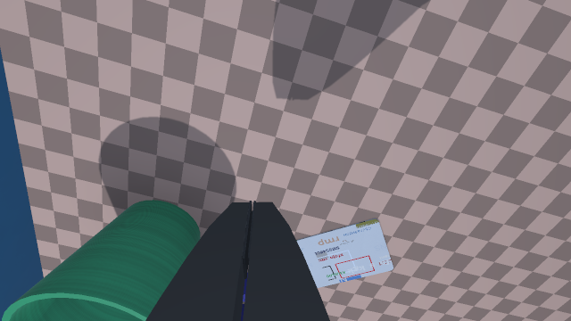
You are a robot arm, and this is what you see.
what depth is the card @ column 346, row 253 at
Round it. Reply in plain English. Answer: The depth is 21 centimetres.
How far away does the cup @ column 114, row 269 sit from the point where this was shot? Round it. Reply in plain English. Answer: Depth: 13 centimetres.
Find out if the surface at column 452, row 113 is farther than 20 centimetres from the camera Answer: No.
Give the depth of the surface at column 257, row 20 relative to the camera. Round it. Reply in plain English. Answer: 13 centimetres.
Straight-line distance, the card @ column 346, row 253 to the cup @ column 114, row 269? Round it. Reply in plain English. Answer: It's about 15 centimetres.
Which is nearer to the camera, would you say: the surface at column 160, row 163 or the surface at column 195, row 90? Reply in plain English. Answer: the surface at column 195, row 90
